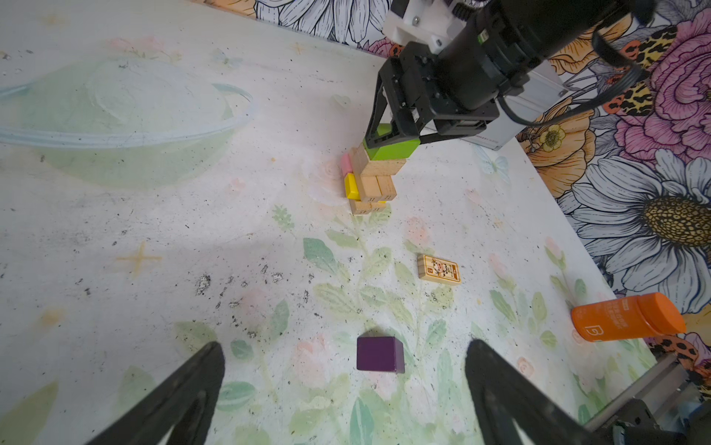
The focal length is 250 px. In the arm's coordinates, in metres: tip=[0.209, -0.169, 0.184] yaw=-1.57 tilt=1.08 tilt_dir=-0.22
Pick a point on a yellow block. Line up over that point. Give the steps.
Yellow block: at (351, 189)
Going straight down, the gripper lands at: (273, 376)
Gap right in the image ≈ 0.068 m
Gap up in the image ≈ 0.197 m
Image right, in the arm's axes = (cos(yaw), sin(yaw)) = (cos(-1.57), sin(-1.57)) = (0.001, -1.000)
Image up, in the arm's axes = (-sin(yaw), cos(yaw)) = (1.000, 0.001)
Move = gap right * image right + gap up * image up = 0.068 * (0.001, -1.000) + 0.197 * (1.000, 0.001) = (0.197, -0.068) m
Target = tip + move = (0.209, -0.169) + (0.197, -0.068) = (0.406, -0.237) m
Distance to move = sqrt(0.197^2 + (-0.068)^2) = 0.208 m
Lined up already (within 0.02 m)? 0.208 >= 0.02, so no
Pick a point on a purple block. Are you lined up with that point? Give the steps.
Purple block: at (379, 356)
Going straight down, the gripper lands at: (273, 376)
Gap right in the image ≈ 0.101 m
Gap up in the image ≈ 0.016 m
Image right, in the arm's axes = (cos(yaw), sin(yaw)) = (cos(-1.57), sin(-1.57)) = (0.001, -1.000)
Image up, in the arm's axes = (-sin(yaw), cos(yaw)) = (1.000, 0.001)
Move = gap right * image right + gap up * image up = 0.101 * (0.001, -1.000) + 0.016 * (1.000, 0.001) = (0.016, -0.101) m
Target = tip + move = (0.209, -0.169) + (0.016, -0.101) = (0.225, -0.270) m
Distance to move = sqrt(0.016^2 + (-0.101)^2) = 0.102 m
Lined up (within 0.02 m)? 0.102 >= 0.02, so no
